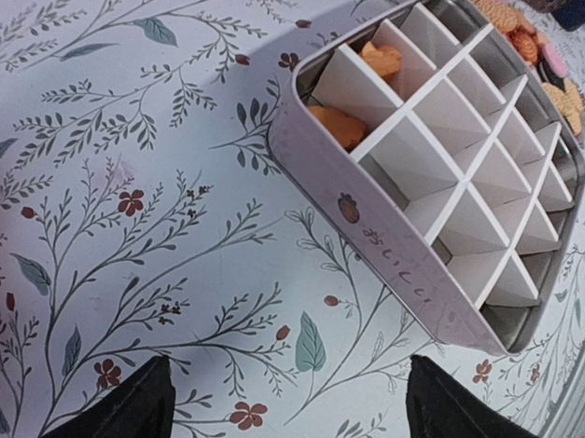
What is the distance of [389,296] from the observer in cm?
17.3

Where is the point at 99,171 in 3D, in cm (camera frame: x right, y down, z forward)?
(-10.3, -2.5, 14.7)

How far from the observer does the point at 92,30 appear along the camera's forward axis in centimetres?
15.7

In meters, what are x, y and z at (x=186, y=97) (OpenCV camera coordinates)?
(-0.060, -0.069, 0.165)

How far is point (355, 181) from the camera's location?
125 mm

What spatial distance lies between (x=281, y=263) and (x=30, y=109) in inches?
7.06

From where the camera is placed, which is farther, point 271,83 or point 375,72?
point 271,83

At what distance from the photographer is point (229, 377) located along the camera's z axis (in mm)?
146

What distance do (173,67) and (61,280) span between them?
5.34 inches

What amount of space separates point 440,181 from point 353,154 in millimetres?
53

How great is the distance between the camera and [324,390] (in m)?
0.155

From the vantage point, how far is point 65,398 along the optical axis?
0.121 m

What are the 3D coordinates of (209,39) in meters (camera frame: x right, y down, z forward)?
(-0.052, -0.114, 0.175)

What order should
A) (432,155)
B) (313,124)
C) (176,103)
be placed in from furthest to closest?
1. (176,103)
2. (432,155)
3. (313,124)

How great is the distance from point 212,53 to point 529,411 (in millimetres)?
373

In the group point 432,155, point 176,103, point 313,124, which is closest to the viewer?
point 313,124

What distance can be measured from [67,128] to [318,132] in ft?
0.465

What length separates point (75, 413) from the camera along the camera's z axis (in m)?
0.120

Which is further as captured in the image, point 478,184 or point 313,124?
point 478,184

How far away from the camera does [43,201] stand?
13.6cm

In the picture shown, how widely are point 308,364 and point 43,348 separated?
0.144 meters

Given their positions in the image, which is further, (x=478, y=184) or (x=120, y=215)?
(x=478, y=184)

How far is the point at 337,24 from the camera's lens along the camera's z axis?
0.201 metres
